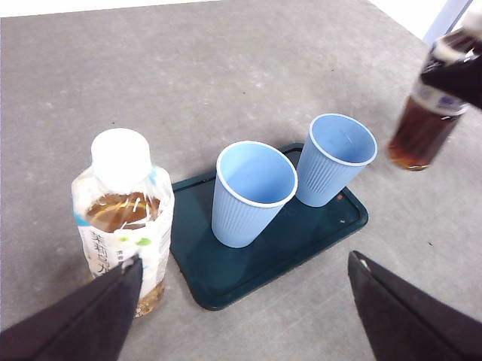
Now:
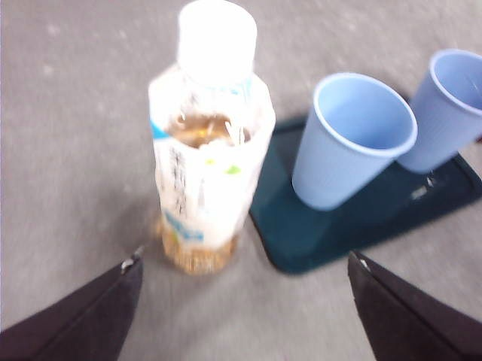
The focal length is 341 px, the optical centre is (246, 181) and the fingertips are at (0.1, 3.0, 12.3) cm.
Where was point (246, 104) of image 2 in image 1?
[151, 190]
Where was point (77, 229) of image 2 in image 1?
[14, 293]
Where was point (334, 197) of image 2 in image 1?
[245, 239]
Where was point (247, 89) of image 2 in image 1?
[151, 178]
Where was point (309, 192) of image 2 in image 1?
[225, 237]
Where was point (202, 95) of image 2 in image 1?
[113, 191]
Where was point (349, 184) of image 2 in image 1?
[255, 229]
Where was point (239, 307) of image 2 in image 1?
[169, 344]
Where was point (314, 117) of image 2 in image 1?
[218, 181]
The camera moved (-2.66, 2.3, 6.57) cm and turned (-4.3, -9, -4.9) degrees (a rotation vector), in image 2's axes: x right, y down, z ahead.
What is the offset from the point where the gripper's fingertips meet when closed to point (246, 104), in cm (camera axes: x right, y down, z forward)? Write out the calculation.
Match in image 1: (151, 190)
Lens distortion: small
Corrected for the turn = (151, 190) rotated by (4.3, 9, 4.9) degrees = (207, 159)
Shift in y = 159 - 104 = 55 px
Pixels from centre = 159 - 181 = -22 px
Depth = (focal length * move down - pixels from centre * move ahead) / shift = (341 * 2.3 - (-22) * 6.57) / 55 = (784.3 - (-144.54)) / 55 = 928.84 / 55 = 16.9 cm
Right of the camera = (x - centre x) * depth / focal length = (246 - 246) * 16.9 / 341 = 0.0 cm
Down from the camera = (y - centre y) * depth / focal length = (104 - 181) * 16.9 / 341 = -3.8 cm
From the fingertips = (right, down, depth) - fingertips = (0.0, -3.8, 16.9) - (0.1, 3.0, 12.3) = (-0.1, -6.8, 4.6) cm
Between the fingers? no
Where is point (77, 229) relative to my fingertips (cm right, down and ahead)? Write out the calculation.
Match in image 1: (14, 293)
Lens distortion: small, but the point shifts too little to triangulate reliably
Estimated depth ~ 29.7 cm
Right of the camera = (x - centre x) * depth / focal length = (77 - 246) * 29.7 / 341 = -14.7 cm
Down from the camera = (y - centre y) * depth / focal length = (229 - 181) * 29.7 / 341 = 4.2 cm
From the fingertips = (right, down, depth) - fingertips = (-14.7, 4.2, 29.7) - (0.1, 3.0, 12.3) = (-14.8, 1.2, 17.4) cm
Between the fingers? no
